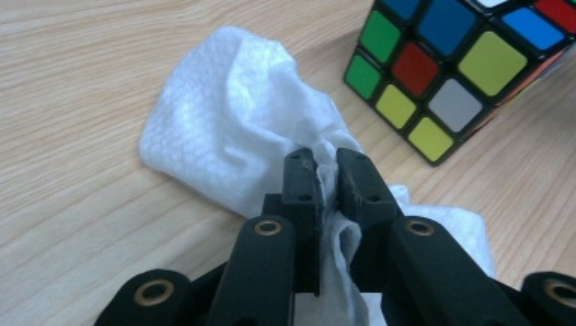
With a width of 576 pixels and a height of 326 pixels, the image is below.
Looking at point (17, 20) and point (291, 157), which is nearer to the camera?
point (291, 157)

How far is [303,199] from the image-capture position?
74mm

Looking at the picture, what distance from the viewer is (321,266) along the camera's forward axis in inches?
2.99

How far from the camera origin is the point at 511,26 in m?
0.090

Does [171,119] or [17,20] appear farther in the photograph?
[17,20]

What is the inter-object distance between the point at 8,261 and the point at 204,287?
6.3cm

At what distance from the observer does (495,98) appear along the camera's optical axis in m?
0.099

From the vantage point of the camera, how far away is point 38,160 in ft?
0.338

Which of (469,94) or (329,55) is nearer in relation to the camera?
(469,94)

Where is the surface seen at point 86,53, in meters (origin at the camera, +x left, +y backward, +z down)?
(0.078, -0.128, -0.042)

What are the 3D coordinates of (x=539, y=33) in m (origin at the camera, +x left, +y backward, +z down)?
(-0.070, -0.090, -0.036)

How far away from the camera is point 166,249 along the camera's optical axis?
9.6cm

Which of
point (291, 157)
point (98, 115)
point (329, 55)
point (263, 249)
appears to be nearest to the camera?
point (263, 249)

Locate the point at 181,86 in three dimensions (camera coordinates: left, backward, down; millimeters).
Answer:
(33, -101, -23)

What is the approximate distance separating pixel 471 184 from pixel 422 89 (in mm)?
45

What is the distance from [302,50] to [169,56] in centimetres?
5.8

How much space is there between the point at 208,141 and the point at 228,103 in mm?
12

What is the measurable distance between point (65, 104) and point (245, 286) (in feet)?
0.336

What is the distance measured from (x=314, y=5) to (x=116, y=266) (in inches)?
5.92

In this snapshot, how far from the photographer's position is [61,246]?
0.301 feet

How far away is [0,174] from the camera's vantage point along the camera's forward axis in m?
0.099

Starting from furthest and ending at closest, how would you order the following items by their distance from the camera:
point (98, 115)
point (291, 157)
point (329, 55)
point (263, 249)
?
point (329, 55)
point (98, 115)
point (291, 157)
point (263, 249)

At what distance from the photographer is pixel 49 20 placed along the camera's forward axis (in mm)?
133
